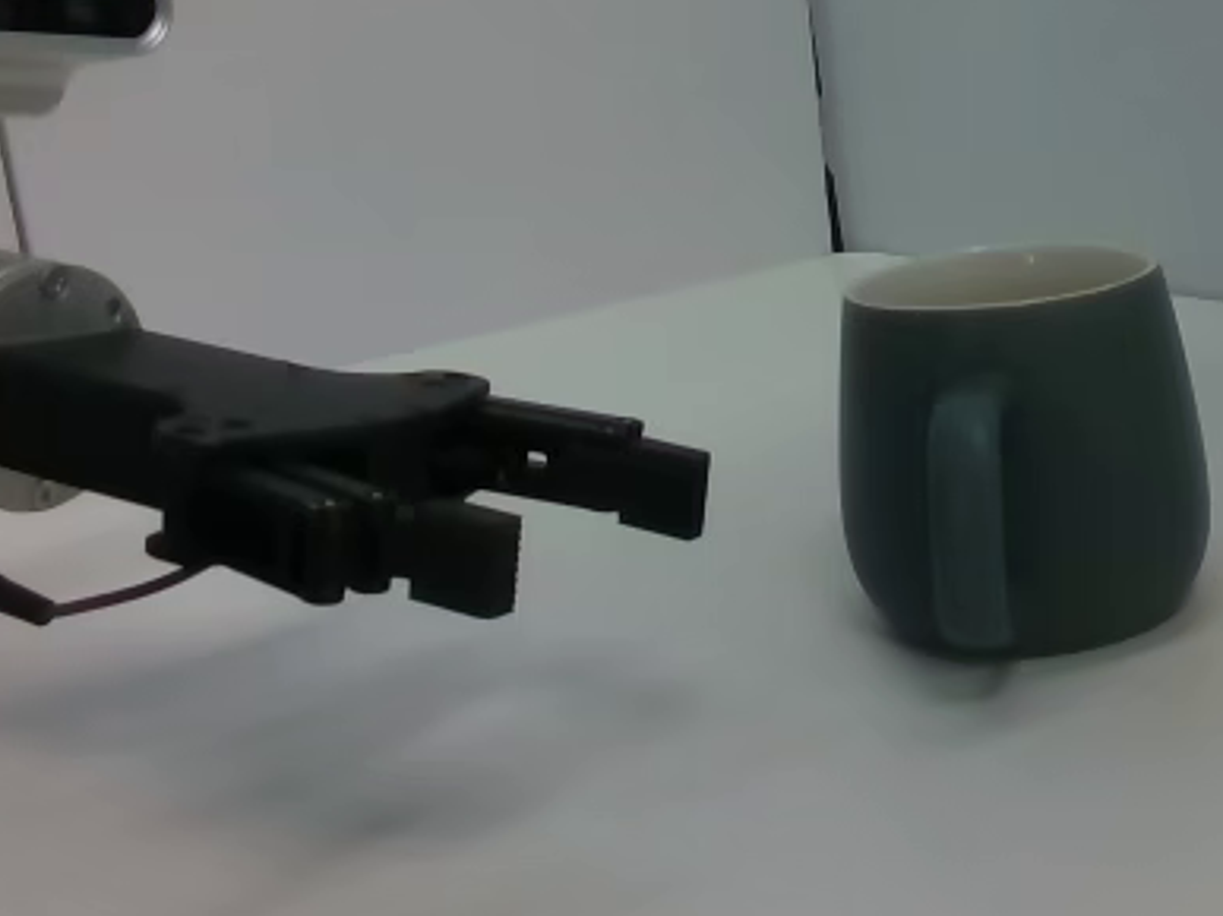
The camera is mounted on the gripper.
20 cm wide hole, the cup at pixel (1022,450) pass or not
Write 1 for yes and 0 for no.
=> 1
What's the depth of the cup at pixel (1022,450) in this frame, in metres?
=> 0.458
